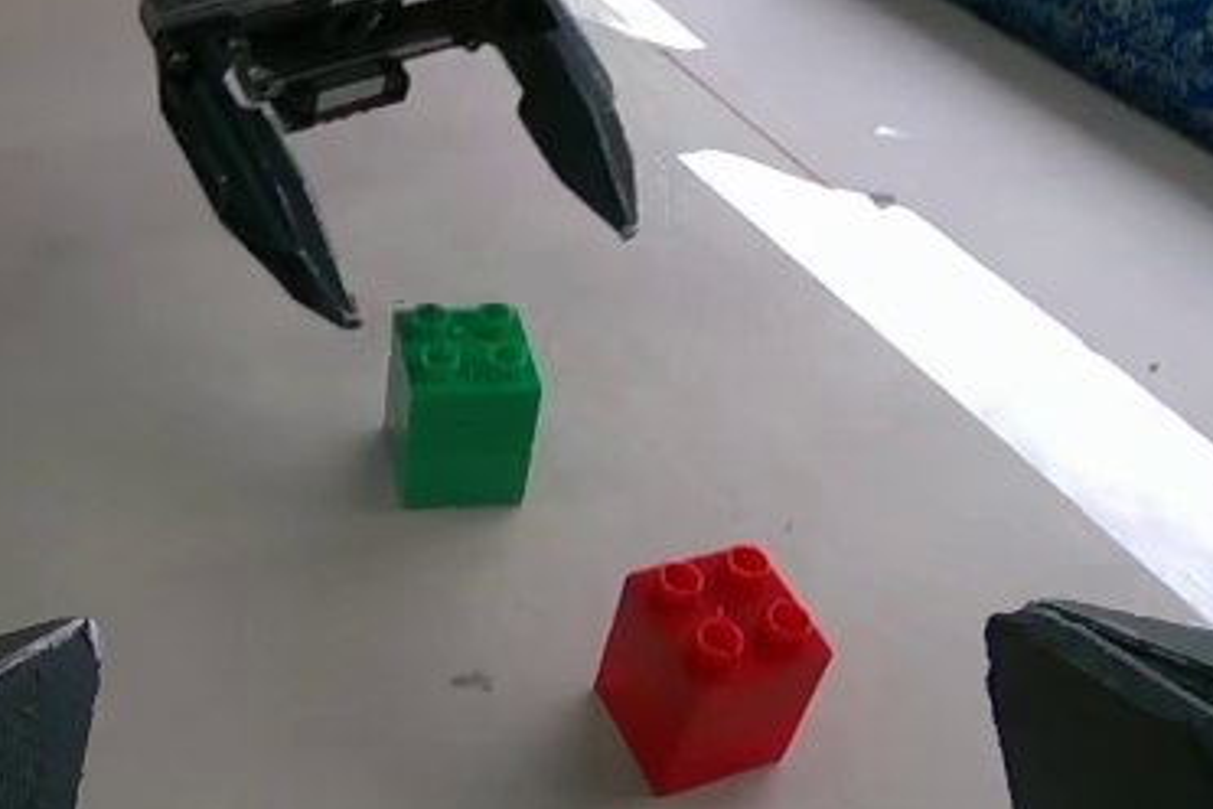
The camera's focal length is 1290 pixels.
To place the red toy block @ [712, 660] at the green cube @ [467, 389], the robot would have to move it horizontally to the left in the image.
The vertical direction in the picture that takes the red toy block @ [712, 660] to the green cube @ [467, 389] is up.
